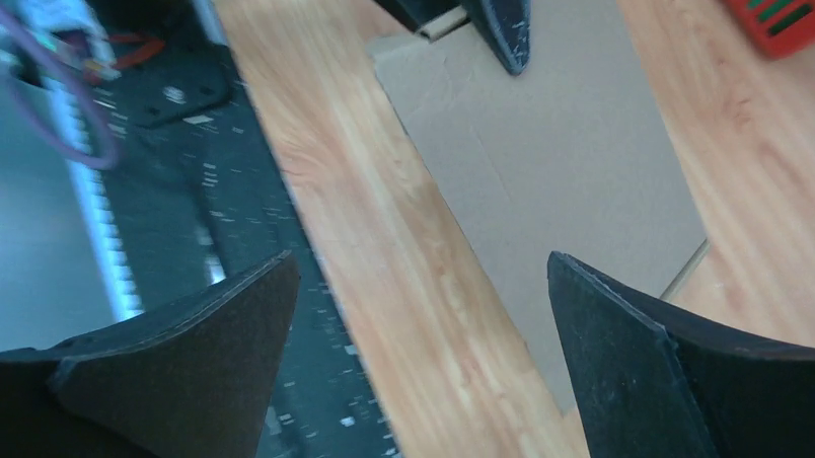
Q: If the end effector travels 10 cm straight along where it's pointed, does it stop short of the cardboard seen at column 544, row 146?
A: No
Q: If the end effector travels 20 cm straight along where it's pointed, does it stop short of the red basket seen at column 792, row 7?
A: Yes
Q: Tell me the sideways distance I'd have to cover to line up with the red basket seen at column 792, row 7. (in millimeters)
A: right by 285
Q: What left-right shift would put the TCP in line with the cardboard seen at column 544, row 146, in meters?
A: right by 0.064
